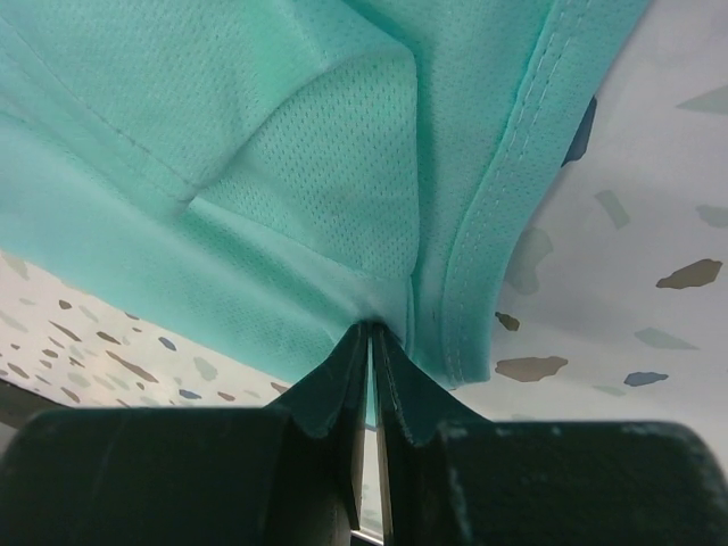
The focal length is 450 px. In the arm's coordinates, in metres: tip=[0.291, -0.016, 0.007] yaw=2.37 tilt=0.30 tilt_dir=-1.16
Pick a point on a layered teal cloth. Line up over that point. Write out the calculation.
Layered teal cloth: at (262, 175)
Where the gripper would land: (368, 333)
Error right in the picture ≈ -0.021 m
Error up in the picture ≈ 0.063 m
Picture right, in the arm's axes = (cos(yaw), sin(yaw)) = (cos(2.37), sin(2.37)) = (-0.717, 0.697)
Picture up, in the arm's axes = (-sin(yaw), cos(yaw)) = (-0.697, -0.717)
Move = error right · picture right + error up · picture up = -0.021 · (-0.717, 0.697) + 0.063 · (-0.697, -0.717) = (-0.029, -0.060) m
Target = tip + move = (0.291, -0.016) + (-0.029, -0.060) = (0.262, -0.076) m
Length of the move = √((-0.029)² + (-0.060)²) = 0.067 m
Lined up before moving (within 0.02 m)? 0.067 ≥ 0.02, so no
